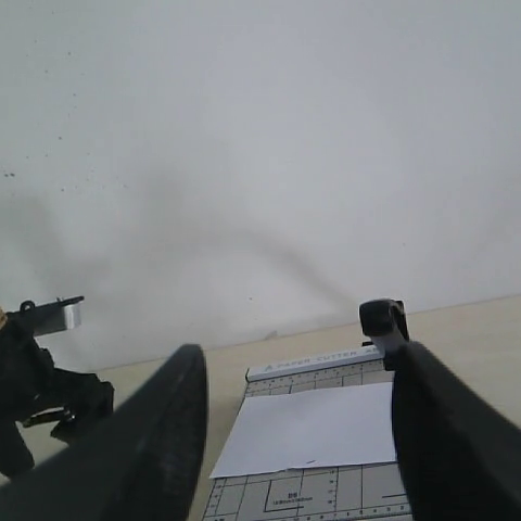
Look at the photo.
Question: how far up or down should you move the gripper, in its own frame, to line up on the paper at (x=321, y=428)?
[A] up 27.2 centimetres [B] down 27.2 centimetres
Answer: B

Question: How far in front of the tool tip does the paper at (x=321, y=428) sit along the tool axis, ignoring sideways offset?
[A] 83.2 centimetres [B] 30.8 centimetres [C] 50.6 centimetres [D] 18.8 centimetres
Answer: B

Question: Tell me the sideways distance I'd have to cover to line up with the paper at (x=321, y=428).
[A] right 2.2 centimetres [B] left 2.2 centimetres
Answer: A

